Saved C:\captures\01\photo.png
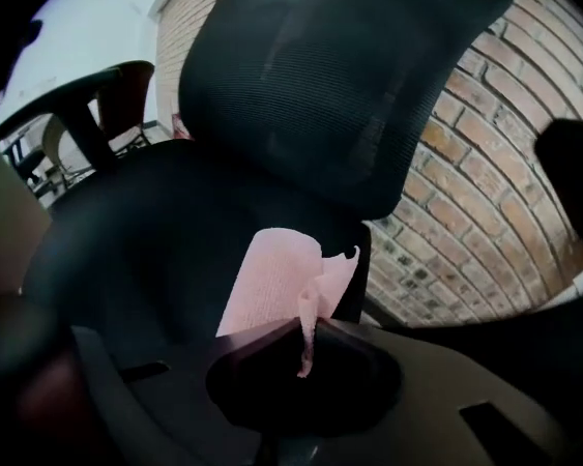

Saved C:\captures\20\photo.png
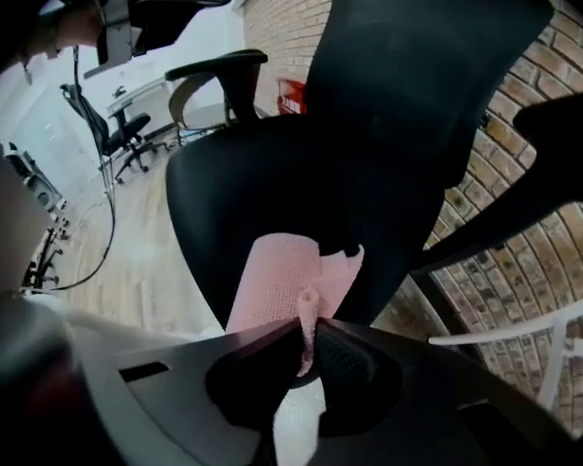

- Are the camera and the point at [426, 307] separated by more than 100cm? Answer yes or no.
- No.
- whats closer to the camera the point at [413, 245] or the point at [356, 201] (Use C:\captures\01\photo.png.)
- The point at [356, 201].
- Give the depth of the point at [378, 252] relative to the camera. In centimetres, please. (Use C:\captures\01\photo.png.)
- About 42.2cm.
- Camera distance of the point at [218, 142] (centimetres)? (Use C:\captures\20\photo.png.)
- About 30.8cm.
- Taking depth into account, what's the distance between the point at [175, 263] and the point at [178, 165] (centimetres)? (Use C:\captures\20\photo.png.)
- About 61.6cm.
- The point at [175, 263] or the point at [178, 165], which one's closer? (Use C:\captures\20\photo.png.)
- The point at [178, 165].
